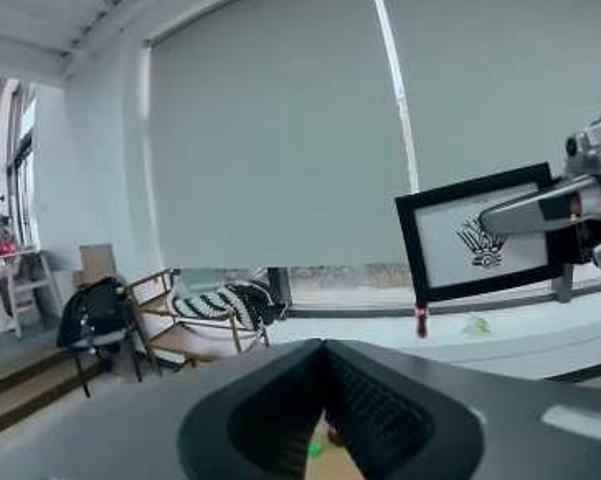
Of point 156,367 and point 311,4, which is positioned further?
point 156,367

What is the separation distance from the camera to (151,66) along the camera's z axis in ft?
5.273

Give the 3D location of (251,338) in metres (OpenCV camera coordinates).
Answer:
(-0.262, 0.525, 1.279)

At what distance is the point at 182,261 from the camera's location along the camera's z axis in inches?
69.74

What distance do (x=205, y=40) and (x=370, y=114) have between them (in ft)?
4.293

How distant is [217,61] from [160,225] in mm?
1239

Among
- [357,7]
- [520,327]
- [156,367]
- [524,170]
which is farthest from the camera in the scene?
[156,367]

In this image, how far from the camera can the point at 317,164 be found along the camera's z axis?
1281mm

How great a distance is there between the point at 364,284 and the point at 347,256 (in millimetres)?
268

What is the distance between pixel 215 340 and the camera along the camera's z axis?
136.1 cm

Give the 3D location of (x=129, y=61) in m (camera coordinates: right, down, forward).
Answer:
(-1.377, -1.355, 1.482)

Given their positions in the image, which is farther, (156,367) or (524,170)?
(156,367)

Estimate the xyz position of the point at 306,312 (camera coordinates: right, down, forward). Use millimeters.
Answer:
(33, 471, 1584)

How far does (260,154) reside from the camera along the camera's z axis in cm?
139.1

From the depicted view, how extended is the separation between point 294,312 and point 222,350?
21.49 inches

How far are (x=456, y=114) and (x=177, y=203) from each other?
1822mm

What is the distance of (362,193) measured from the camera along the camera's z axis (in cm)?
122.7

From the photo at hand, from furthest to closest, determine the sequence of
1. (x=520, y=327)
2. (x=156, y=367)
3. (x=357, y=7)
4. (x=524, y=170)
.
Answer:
(x=156, y=367), (x=357, y=7), (x=520, y=327), (x=524, y=170)

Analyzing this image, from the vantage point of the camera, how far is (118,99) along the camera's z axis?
1522mm

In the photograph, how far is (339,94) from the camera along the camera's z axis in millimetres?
1168

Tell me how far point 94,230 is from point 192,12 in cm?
191.6

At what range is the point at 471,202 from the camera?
193 mm

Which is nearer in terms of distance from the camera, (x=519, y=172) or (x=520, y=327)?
(x=519, y=172)
